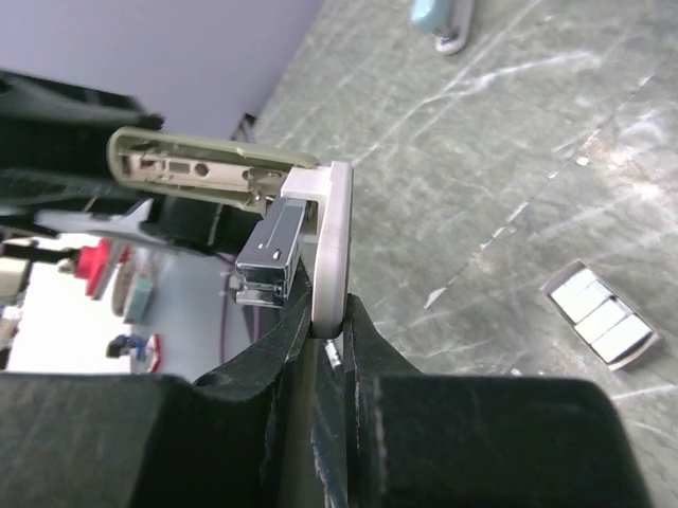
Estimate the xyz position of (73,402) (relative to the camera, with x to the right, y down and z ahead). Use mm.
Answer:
(-22, 12, 33)

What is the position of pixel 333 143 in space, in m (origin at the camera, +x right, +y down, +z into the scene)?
(-0.016, -0.130, 0.502)

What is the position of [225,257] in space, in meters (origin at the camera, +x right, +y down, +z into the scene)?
(-0.185, 0.009, 0.635)

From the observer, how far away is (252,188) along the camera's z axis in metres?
0.199

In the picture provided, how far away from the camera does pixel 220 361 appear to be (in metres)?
0.577

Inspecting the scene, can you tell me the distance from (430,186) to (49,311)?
2.563 metres

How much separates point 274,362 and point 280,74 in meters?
0.710

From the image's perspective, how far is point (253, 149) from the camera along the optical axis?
0.194 meters

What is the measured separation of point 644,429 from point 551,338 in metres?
0.063

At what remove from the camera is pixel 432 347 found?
0.318 meters

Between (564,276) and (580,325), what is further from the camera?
(564,276)

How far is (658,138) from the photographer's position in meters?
0.235

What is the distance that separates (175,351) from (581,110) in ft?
2.255

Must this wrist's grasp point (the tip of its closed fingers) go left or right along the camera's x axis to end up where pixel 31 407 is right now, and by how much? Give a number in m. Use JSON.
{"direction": "left", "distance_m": 0.019}

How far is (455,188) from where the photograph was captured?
34.0 centimetres

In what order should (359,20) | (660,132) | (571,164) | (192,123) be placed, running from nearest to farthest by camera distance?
1. (660,132)
2. (571,164)
3. (359,20)
4. (192,123)

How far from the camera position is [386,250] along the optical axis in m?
0.385

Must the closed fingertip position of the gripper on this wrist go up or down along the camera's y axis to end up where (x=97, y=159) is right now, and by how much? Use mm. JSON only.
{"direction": "up", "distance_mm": 66}

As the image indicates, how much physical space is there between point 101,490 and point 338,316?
0.296ft

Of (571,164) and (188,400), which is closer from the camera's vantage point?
(188,400)

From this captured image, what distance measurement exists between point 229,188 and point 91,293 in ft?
4.588

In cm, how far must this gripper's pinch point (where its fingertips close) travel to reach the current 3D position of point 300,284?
32.3

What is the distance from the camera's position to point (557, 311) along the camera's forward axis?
25.4cm

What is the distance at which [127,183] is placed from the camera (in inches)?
8.18

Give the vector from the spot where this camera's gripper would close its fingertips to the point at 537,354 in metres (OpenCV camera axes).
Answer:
(0.123, 0.045, 0.107)

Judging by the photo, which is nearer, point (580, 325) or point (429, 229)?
point (580, 325)

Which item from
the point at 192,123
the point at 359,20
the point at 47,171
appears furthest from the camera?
the point at 192,123
